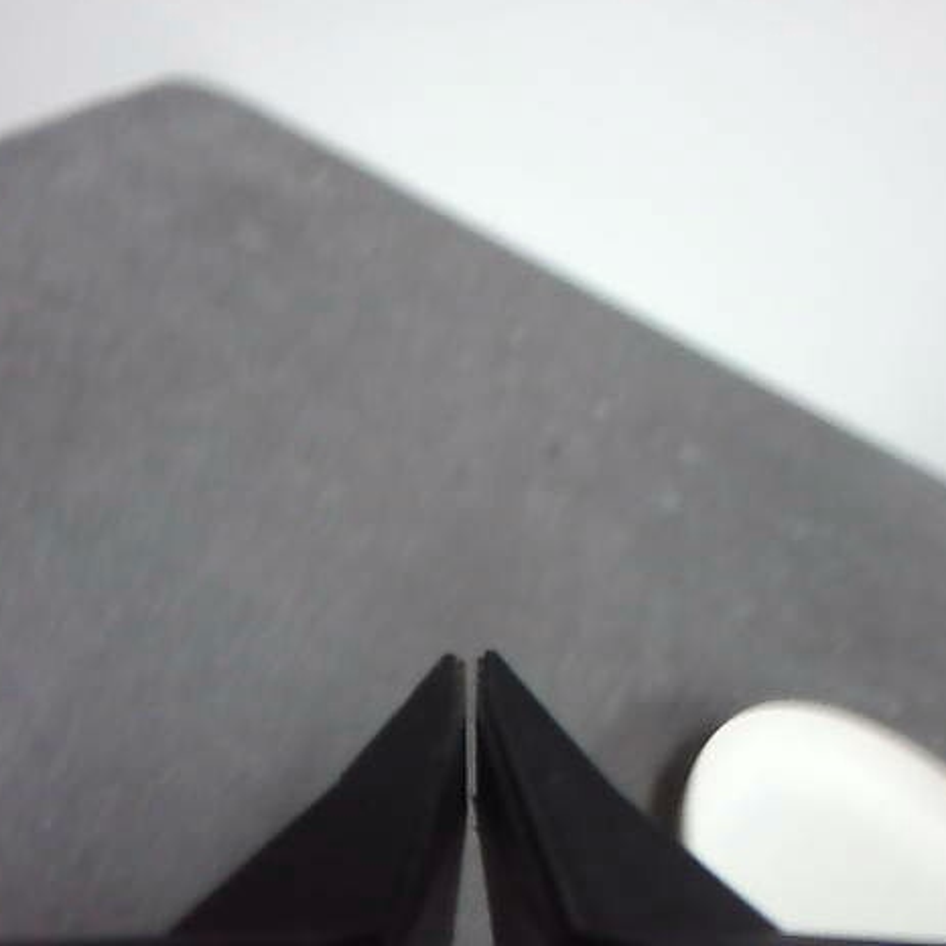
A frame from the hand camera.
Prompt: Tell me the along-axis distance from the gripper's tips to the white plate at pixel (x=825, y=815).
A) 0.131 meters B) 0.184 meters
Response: B) 0.184 meters

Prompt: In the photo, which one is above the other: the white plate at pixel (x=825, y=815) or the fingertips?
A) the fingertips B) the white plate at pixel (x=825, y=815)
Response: A) the fingertips

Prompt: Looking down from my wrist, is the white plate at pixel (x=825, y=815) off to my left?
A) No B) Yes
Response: A) No

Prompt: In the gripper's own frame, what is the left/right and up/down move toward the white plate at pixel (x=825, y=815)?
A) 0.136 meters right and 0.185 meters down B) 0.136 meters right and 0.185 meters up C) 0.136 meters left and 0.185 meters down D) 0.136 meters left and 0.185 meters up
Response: A) 0.136 meters right and 0.185 meters down

